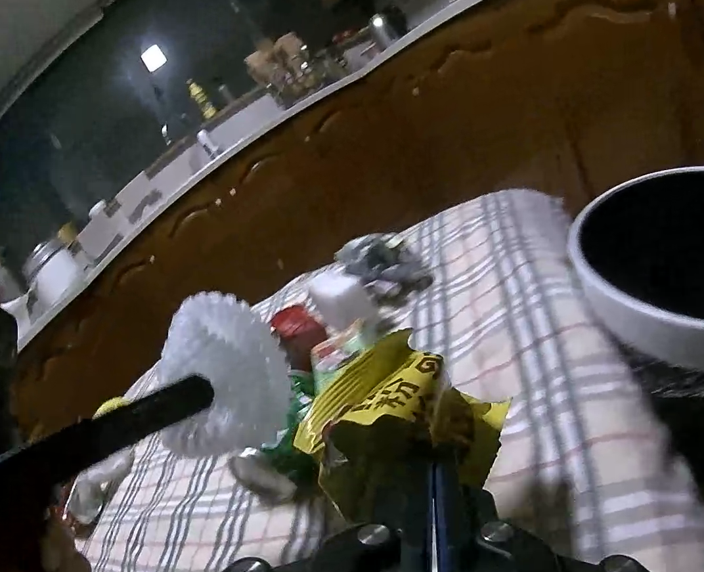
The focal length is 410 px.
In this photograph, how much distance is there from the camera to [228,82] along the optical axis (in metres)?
1.797

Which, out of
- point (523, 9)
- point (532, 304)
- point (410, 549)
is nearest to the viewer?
point (410, 549)

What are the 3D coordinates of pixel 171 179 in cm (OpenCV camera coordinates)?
(-86.6, -52.3, 175.5)

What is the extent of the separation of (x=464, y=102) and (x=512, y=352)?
96.1 centimetres

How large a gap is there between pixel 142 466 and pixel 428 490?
434 mm

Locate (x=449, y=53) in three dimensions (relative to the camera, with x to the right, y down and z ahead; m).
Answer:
(0.216, -0.604, 0.895)

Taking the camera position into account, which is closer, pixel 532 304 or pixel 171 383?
pixel 171 383

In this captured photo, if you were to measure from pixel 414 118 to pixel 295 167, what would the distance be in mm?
466

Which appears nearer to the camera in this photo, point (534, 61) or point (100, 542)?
point (100, 542)

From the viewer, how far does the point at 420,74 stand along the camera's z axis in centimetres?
107.7

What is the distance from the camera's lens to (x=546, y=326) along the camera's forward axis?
20.4cm

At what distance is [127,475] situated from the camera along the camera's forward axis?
1.348 feet

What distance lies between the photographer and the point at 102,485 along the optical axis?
418mm

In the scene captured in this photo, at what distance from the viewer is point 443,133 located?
119.1cm

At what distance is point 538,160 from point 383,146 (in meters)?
0.770

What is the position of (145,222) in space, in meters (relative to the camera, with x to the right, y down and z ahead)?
(-0.791, -0.261, 1.394)

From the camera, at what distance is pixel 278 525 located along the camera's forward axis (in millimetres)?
212

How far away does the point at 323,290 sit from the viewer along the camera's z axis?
13.42 inches

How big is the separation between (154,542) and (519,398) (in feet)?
1.039

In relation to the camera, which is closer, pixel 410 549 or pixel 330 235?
pixel 410 549

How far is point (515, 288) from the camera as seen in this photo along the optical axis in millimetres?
250

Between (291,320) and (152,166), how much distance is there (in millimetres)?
1804

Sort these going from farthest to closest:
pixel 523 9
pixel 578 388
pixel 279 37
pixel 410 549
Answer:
pixel 279 37 > pixel 523 9 > pixel 578 388 > pixel 410 549
